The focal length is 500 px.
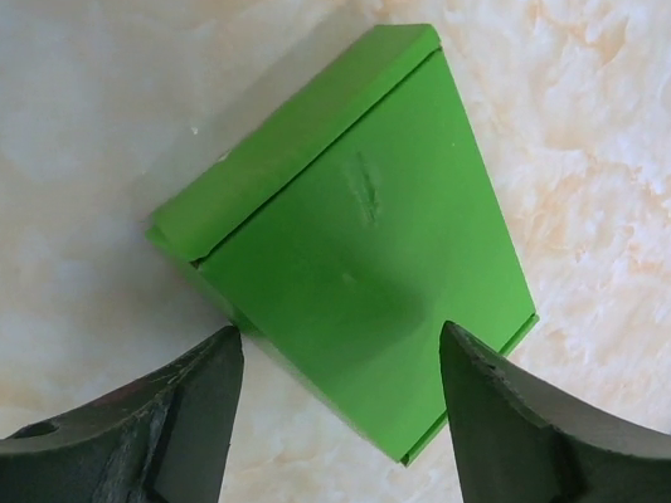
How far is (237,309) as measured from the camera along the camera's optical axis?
0.380 feet

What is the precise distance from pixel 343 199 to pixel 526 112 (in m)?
0.105

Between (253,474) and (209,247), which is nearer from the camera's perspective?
(209,247)

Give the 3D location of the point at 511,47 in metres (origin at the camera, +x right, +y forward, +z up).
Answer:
(0.061, 0.169, 0.070)

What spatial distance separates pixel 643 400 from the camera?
38.4 centimetres

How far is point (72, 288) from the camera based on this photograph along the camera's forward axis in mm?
122

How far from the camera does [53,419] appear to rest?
0.259ft

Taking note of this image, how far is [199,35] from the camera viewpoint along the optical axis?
116mm

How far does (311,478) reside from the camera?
7.72 inches

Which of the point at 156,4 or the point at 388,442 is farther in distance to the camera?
the point at 388,442

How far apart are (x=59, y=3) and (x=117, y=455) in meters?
0.088

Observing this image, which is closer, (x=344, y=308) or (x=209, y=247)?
(x=209, y=247)

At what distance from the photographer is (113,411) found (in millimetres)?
82

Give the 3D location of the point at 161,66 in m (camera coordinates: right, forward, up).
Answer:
(-0.040, 0.115, 0.042)

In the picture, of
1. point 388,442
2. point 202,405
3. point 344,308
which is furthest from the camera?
point 388,442

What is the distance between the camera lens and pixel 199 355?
0.370ft

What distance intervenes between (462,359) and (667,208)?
0.236 metres

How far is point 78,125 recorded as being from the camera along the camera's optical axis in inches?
4.34

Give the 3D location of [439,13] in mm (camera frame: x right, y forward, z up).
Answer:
(31, 149, 72)

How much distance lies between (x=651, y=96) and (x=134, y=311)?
240mm

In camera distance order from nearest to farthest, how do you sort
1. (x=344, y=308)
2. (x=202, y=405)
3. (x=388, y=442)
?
(x=202, y=405) < (x=344, y=308) < (x=388, y=442)

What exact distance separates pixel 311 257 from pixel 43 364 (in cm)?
7.3

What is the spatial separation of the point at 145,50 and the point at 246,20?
25mm
